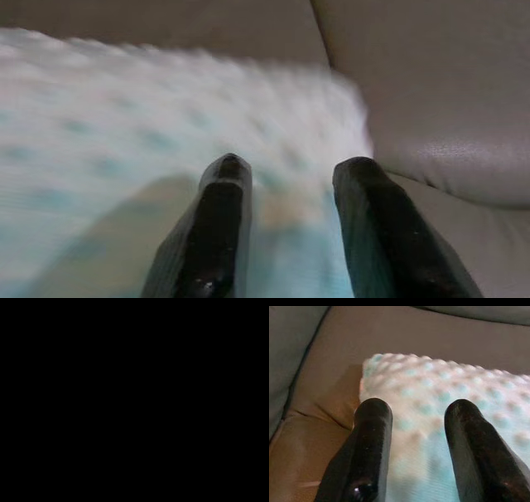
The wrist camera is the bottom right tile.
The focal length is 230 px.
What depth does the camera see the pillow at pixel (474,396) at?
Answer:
17.2 centimetres
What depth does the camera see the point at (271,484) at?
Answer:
19.4 centimetres
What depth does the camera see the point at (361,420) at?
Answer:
8.1 centimetres
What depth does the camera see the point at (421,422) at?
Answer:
14.3 centimetres
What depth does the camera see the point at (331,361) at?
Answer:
29.2 centimetres
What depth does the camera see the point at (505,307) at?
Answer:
41.8 centimetres
